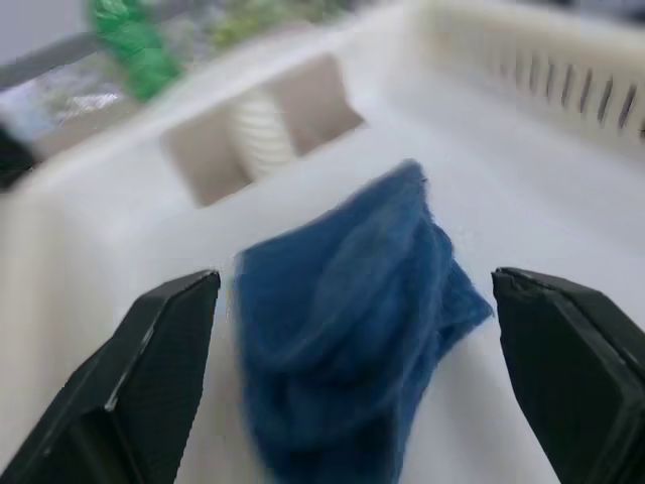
Q1. Camera-wise, the spot at (443, 82) or the royal blue sock at (344, 313), which is closer?
A1. the royal blue sock at (344, 313)

Q2. Depth of the spot at (559, 349) from the viewer? No need to be exact.
A2. 7 cm

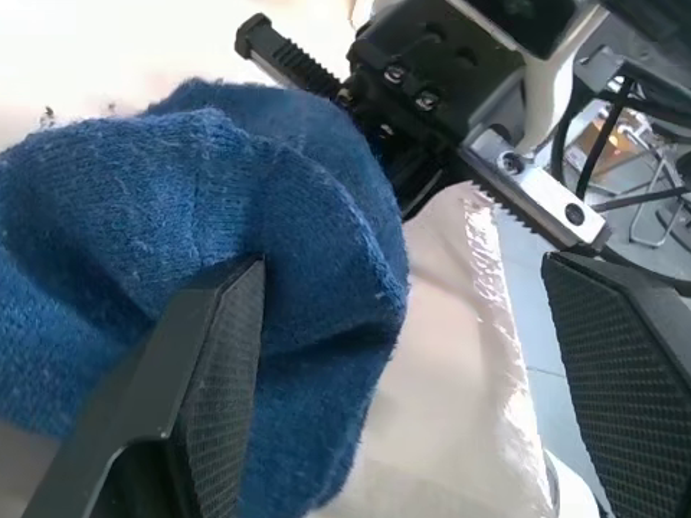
Q3. Camera-wise, the spot at (215, 236) or the spot at (88, 107), which is closer?
A3. the spot at (215, 236)

Q4. Depth of the sock at (151, 301) from the viewer? No need to be exact.
A4. 10 cm

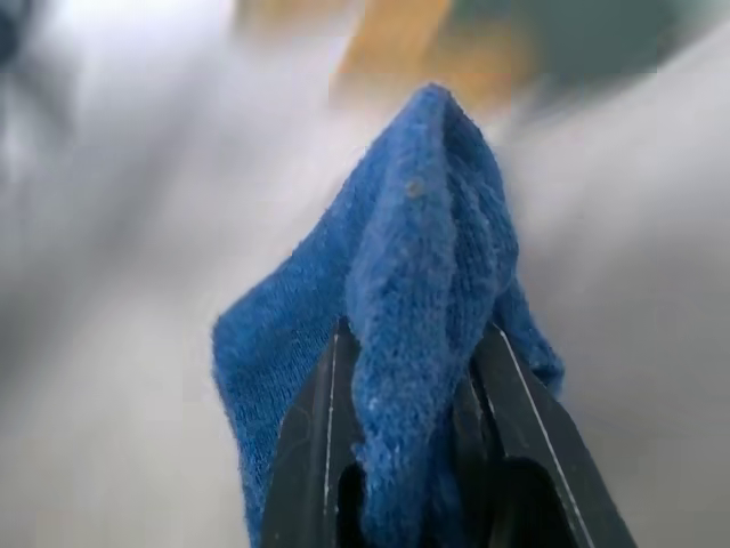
Q5. Camera-wise, the spot at (318, 263) or the spot at (495, 375), which is closer?
A5. the spot at (495, 375)

Q6. Depth of the blue sock at (399, 331) from the viewer? No need to be exact.
A6. 6 cm

